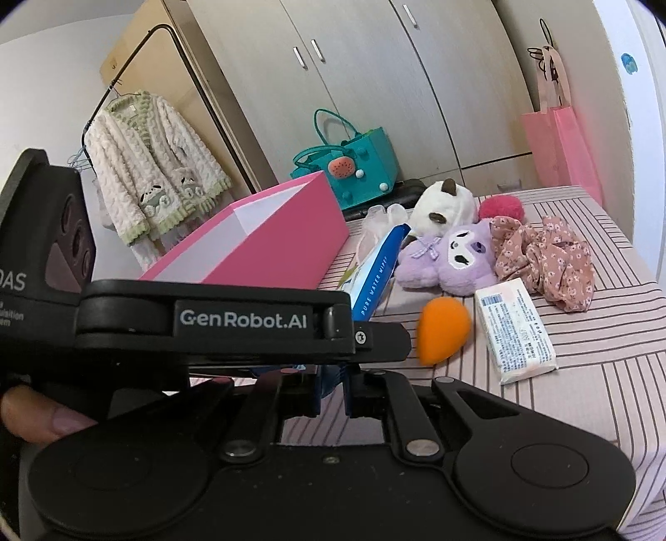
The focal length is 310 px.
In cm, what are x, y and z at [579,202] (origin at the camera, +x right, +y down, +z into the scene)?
(32.6, -11.5, 29.7)

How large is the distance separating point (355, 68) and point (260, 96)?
1.252 feet

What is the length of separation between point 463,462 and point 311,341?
0.137ft

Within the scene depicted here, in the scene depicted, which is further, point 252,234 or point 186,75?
point 186,75

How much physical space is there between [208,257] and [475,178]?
98.0 centimetres

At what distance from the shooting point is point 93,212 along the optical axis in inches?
51.55

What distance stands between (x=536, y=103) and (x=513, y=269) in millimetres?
1007

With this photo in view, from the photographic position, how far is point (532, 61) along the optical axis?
24.88 inches

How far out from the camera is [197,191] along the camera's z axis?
1.226 m

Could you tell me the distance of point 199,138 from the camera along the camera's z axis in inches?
46.87

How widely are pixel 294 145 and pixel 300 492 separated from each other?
1229mm

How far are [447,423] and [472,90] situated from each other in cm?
113.7

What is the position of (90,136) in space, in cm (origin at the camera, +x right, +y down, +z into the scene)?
(-96.6, -61.7, 85.3)

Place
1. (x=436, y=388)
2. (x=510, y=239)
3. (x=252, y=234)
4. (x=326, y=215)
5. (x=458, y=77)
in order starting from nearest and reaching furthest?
(x=436, y=388) < (x=510, y=239) < (x=252, y=234) < (x=326, y=215) < (x=458, y=77)

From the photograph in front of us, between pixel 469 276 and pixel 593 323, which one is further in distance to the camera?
pixel 469 276

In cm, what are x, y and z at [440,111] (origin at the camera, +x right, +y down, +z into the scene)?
(38.4, -62.2, 90.5)

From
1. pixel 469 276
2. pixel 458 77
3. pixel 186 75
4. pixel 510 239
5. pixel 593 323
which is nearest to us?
pixel 593 323

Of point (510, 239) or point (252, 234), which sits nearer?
point (510, 239)

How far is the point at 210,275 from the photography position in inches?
9.61

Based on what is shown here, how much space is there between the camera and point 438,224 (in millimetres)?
306

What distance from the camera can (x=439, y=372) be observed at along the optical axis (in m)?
0.208

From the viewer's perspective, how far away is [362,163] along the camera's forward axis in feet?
2.991

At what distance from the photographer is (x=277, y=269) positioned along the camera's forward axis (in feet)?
1.051
